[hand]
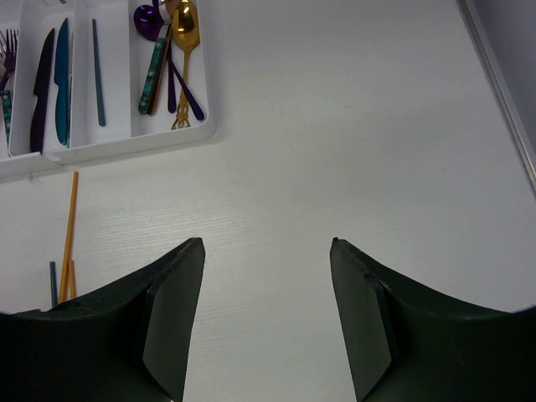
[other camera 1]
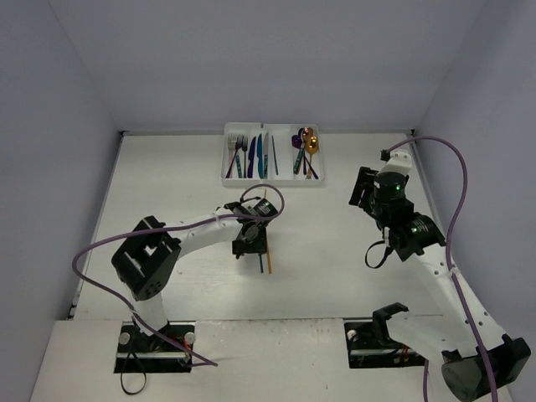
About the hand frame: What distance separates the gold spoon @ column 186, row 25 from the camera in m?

Approximately 0.454 meters

